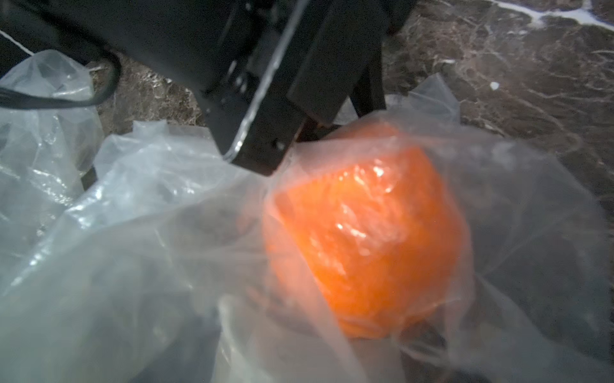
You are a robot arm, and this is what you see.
### Pixel (x=452, y=40) is how far from the camera? Answer in a sentence.
From where the picture was taken, pixel (x=452, y=40) is about 6.8 in away.

### From the camera's viewpoint, is pixel (x=202, y=333) closer in than pixel (x=500, y=13)?
Yes

### Given pixel (x=528, y=113) and pixel (x=460, y=358), return the one closer to the camera. Answer in a sentence.
Comparing pixel (x=528, y=113) and pixel (x=460, y=358), the smaller distance from the camera belongs to pixel (x=460, y=358).

### How far from pixel (x=500, y=13) is pixel (x=528, y=113)? Answer in a sentence.
The distance of pixel (x=528, y=113) from pixel (x=500, y=13) is about 3.7 in.

### How distant is pixel (x=501, y=75) from pixel (x=452, y=40)? Answer in a sentence.
Taking depth into account, pixel (x=452, y=40) and pixel (x=501, y=75) are 1.9 in apart.

### Next, the distance between pixel (x=460, y=358) and pixel (x=508, y=206). Answer in a sentence.
In the real scene, pixel (x=460, y=358) and pixel (x=508, y=206) are separated by 3.2 in, point to point.

### Tell me how far into the scene pixel (x=501, y=75) sits, measured from the camera. Answer in a sentence.
Pixel (x=501, y=75) sits 6.0 in from the camera.

